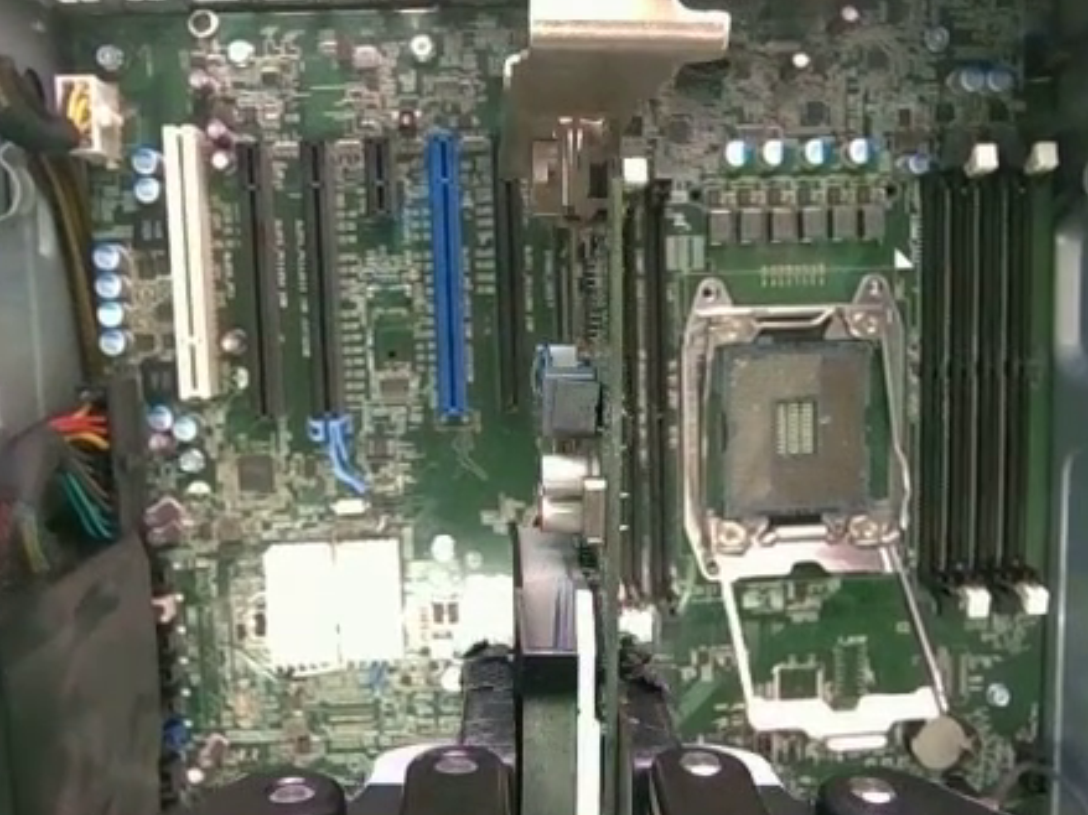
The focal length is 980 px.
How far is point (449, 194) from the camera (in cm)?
31.2
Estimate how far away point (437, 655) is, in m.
0.335
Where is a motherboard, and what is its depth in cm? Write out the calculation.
Pixel: (355, 315)
Endpoints: (112, 368), (1043, 355)
Size in the image = √((1043 − 112)² + (368 − 355)²) = 931 px
True size ≈ 31.4 cm
Depth = focal length × true size ÷ size in the image = 980 × 31.4 ÷ 931 = 33.1 cm
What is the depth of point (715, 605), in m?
0.336
